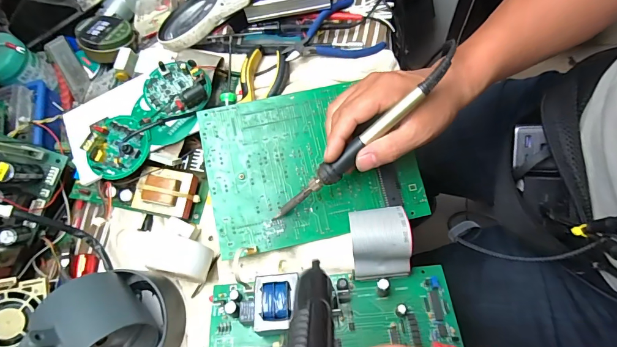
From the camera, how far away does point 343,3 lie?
0.437m

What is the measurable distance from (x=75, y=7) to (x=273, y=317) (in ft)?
1.677

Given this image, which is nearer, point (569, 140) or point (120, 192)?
point (569, 140)

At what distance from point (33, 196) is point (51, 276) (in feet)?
0.312

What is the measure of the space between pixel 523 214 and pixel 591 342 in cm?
15.5

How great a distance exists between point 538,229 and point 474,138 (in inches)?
6.19

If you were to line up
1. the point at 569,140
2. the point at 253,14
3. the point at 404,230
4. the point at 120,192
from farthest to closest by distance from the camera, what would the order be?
the point at 253,14, the point at 120,192, the point at 569,140, the point at 404,230

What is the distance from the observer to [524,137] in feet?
1.235

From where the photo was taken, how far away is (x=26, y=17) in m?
0.472

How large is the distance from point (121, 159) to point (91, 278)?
0.120 metres

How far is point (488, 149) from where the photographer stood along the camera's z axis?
1.572 ft

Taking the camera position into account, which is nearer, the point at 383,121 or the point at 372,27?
the point at 383,121

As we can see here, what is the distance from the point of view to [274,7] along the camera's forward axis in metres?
0.422

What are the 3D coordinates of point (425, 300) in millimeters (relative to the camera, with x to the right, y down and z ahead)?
(110, 120, 332)

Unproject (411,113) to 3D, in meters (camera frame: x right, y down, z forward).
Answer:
(0.089, -0.052, 0.305)

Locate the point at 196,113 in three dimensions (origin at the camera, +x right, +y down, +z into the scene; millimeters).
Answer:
(-121, -64, 381)

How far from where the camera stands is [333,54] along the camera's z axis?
417 mm

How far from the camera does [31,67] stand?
449 millimetres

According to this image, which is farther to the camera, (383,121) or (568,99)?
(568,99)

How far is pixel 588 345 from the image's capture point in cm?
38.0

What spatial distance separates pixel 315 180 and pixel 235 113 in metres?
0.120

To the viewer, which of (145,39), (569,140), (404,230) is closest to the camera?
(404,230)

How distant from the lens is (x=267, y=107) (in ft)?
1.255
